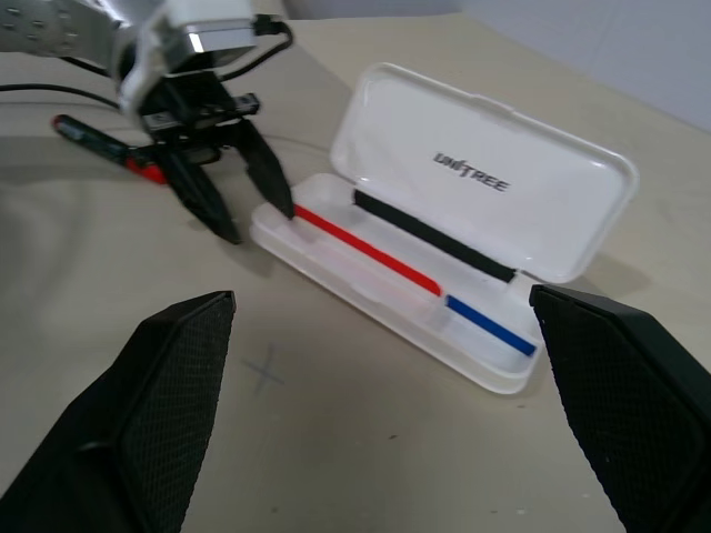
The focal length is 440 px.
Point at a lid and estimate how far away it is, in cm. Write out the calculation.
Pixel: (519, 189)
Endpoints: (347, 115), (608, 230)
Size in pixels = sqrt((608 - 347)^2 + (230 - 115)^2) = 285 px
Actual size ≈ 19.9 cm
Distance = focal length * actual size / size in pixels = 440 * 19.9 / 285 = 30.7 cm
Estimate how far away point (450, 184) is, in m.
0.323
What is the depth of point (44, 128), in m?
0.376
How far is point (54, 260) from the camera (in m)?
0.274
